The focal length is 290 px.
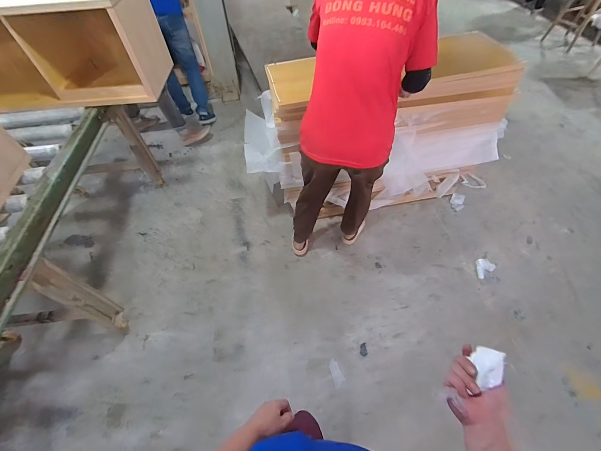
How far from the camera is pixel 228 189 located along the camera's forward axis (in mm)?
2049

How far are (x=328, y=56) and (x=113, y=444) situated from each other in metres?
1.633

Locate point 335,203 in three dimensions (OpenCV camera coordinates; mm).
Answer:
(212, -134, 1722)

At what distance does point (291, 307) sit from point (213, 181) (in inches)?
45.17

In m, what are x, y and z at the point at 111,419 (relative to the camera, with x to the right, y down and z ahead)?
(-0.781, 0.800, 1.181)

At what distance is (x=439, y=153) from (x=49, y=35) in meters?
2.291

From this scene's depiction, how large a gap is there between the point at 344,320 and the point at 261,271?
1.729 feet

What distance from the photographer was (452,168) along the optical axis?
5.923 ft

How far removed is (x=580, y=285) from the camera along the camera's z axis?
1.448 meters

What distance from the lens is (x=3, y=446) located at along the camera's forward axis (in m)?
1.129

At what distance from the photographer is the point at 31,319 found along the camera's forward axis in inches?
50.21

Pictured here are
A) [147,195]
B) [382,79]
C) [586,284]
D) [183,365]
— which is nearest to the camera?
[382,79]

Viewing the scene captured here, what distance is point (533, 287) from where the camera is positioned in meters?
1.483

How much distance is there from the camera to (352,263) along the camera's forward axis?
1623 mm

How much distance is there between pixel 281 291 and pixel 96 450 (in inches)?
37.55

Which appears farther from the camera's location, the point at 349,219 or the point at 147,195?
the point at 147,195

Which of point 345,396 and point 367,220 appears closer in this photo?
point 345,396

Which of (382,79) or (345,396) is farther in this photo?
(345,396)

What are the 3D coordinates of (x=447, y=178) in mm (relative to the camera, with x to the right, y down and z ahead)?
(937, -297, 1828)

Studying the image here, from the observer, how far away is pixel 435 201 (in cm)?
193.2

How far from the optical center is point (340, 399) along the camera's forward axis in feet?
4.011

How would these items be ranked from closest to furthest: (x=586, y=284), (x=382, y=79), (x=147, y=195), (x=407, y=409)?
(x=382, y=79) → (x=407, y=409) → (x=586, y=284) → (x=147, y=195)

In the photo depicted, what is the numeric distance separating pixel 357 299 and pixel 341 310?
0.364ft
